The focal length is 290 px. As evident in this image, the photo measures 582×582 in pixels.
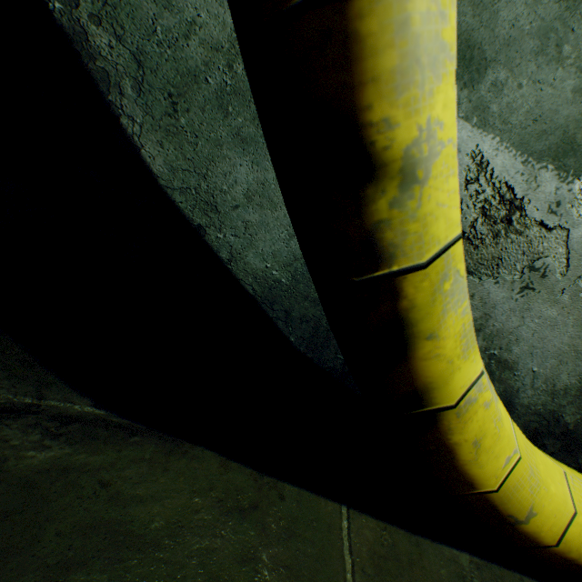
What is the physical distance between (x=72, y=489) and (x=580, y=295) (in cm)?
248

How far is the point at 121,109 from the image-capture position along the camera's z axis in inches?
41.5

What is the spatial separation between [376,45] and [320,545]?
4.72ft

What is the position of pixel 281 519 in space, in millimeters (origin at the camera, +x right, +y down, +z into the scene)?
(-35, 835, 1062)

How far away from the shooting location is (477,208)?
1596 mm

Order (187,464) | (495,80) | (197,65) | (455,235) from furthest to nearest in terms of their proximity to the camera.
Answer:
(495,80) > (197,65) > (187,464) > (455,235)

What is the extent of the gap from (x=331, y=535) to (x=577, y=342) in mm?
1695

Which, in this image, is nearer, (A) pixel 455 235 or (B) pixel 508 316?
(A) pixel 455 235

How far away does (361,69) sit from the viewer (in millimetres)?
479

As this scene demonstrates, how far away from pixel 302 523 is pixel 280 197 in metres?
1.31

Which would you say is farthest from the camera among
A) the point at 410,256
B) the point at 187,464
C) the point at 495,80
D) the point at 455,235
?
the point at 495,80

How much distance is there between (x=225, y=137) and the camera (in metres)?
1.21

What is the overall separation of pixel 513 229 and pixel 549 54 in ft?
3.09

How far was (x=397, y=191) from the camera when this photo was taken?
1.86 ft

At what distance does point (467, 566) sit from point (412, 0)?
1.85 metres

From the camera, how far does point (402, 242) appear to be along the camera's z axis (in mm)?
616

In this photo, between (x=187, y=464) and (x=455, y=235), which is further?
(x=187, y=464)

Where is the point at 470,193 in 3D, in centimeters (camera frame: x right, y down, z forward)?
(97, -53, 158)

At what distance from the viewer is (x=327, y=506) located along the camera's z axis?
1.17 meters

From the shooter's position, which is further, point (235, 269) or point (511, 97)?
point (511, 97)

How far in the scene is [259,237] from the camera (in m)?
1.31

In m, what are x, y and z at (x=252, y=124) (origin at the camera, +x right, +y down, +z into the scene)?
(-0.16, -0.71, 1.24)

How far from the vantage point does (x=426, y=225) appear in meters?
0.61
